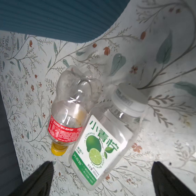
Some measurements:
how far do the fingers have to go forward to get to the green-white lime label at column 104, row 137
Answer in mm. The green-white lime label at column 104, row 137: 47 mm.
